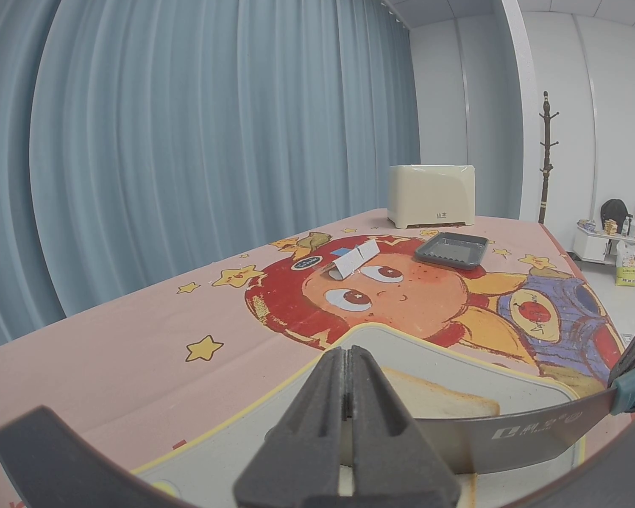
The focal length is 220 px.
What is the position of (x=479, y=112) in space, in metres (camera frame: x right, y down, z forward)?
(1.788, -1.574, 1.774)

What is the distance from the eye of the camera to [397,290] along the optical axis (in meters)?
0.265

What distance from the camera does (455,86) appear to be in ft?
5.984

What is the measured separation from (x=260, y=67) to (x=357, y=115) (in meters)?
0.831

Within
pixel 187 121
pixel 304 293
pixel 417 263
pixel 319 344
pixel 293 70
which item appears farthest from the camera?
pixel 293 70

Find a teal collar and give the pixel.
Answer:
(633, 389)

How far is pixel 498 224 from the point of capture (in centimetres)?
47.6

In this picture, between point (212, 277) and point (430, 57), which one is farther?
point (430, 57)

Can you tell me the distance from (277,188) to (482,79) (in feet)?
8.621

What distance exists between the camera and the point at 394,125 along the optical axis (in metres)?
1.843

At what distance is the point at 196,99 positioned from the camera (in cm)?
69.4

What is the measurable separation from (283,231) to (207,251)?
419mm

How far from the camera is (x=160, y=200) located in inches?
28.10

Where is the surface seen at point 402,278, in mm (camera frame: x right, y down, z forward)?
(117, 35, 289)

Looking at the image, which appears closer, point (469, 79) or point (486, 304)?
point (486, 304)

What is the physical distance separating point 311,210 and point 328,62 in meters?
1.002

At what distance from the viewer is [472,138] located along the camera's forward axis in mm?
1941

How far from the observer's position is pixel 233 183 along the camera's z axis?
925 mm
